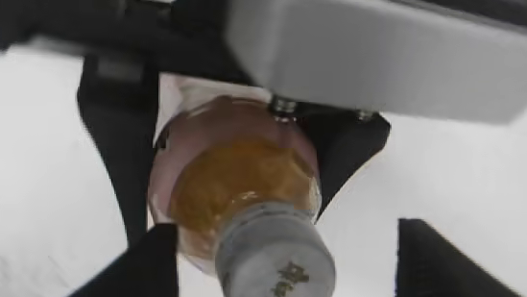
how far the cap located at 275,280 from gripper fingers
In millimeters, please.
6 mm
